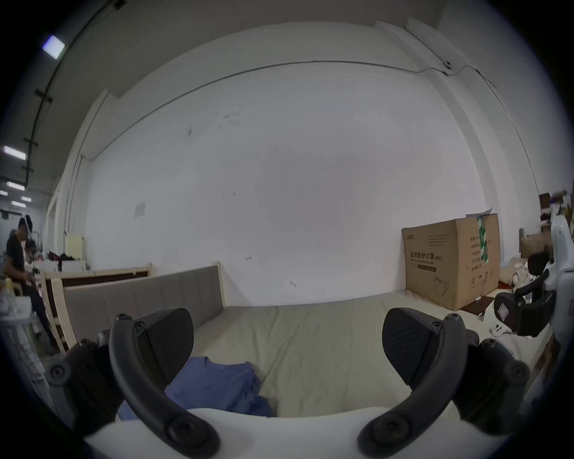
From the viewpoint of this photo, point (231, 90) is 1.51 m away.
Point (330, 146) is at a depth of 1.30 m.
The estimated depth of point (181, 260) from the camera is 1.37 m.
